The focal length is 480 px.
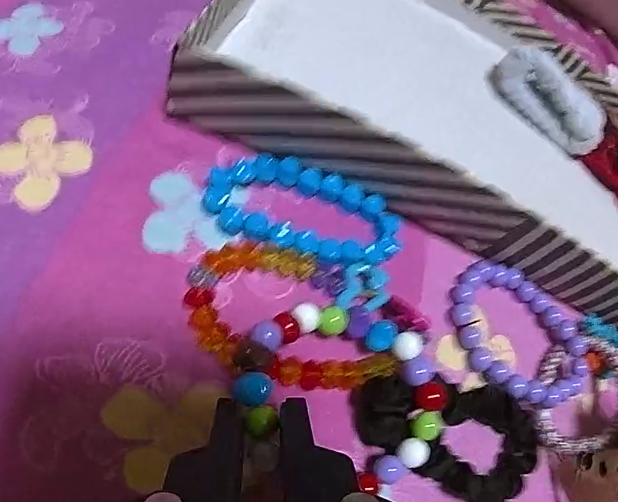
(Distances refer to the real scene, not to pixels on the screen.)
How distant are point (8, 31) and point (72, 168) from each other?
0.098 meters

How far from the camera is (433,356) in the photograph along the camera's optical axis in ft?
0.567

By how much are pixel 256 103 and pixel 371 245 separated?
0.067 m

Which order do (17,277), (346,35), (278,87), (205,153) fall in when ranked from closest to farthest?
(17,277)
(278,87)
(205,153)
(346,35)

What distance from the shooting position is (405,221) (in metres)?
0.200

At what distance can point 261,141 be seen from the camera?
181 millimetres

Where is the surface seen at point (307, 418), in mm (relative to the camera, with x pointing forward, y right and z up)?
(112, 0, -41)

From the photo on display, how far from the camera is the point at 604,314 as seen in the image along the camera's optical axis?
0.693 ft

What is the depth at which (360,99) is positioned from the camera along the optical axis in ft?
0.756

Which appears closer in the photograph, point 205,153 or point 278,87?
point 278,87

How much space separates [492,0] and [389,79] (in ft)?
0.491

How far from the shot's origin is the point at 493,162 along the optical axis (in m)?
0.248

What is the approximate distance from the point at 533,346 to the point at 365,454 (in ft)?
0.332

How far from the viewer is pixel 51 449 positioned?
11.0cm

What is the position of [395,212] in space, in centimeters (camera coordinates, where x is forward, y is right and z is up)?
(19.6, 3.6, 1.6)

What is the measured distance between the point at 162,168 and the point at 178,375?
0.078m

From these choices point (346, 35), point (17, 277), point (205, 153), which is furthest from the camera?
point (346, 35)

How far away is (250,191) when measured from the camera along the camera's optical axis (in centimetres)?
17.9

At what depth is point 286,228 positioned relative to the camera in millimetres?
167

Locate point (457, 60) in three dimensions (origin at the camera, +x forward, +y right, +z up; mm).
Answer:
(293, 102, 129)

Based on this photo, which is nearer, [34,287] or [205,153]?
[34,287]

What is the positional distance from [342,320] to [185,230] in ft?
0.202

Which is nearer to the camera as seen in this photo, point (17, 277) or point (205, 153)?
point (17, 277)
